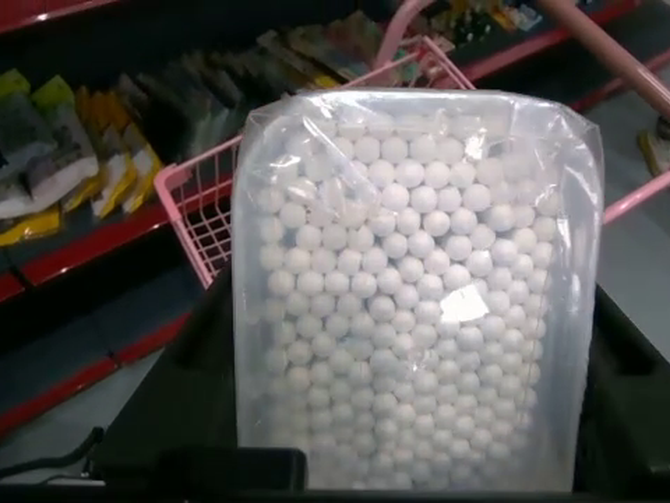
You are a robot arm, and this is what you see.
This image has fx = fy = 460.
estimated depth of the surface at (94, 27):
83 cm
camera range to the surface at (73, 66):
85 cm
nearer the camera, the surface at (183, 270) or the surface at (88, 228):
the surface at (88, 228)
depth to the surface at (66, 217):
81 cm
the surface at (138, 218) or the surface at (17, 415) in front:
the surface at (138, 218)
the surface at (73, 66) → the surface at (66, 217) length:
29 cm
